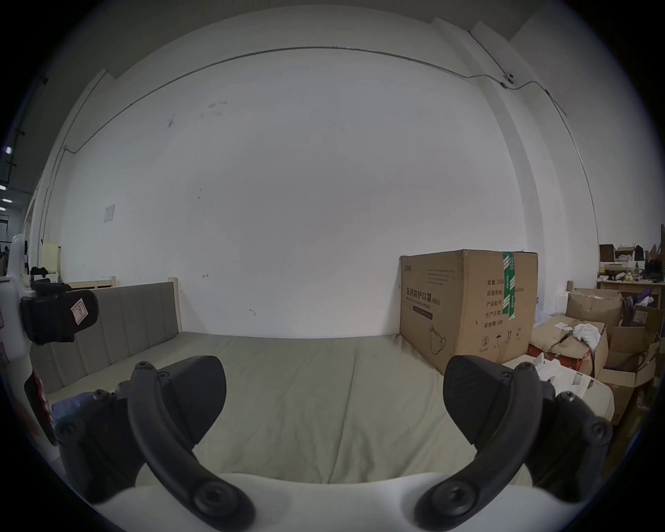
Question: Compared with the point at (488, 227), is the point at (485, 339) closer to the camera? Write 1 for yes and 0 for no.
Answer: 1

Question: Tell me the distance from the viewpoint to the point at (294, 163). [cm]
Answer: 115.8 cm

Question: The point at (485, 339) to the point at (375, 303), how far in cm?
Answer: 69.1 cm

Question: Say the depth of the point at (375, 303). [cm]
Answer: 118.6 cm

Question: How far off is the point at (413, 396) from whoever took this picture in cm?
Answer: 52.3 cm

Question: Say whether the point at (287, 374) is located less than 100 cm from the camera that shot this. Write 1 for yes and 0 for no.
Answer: 1

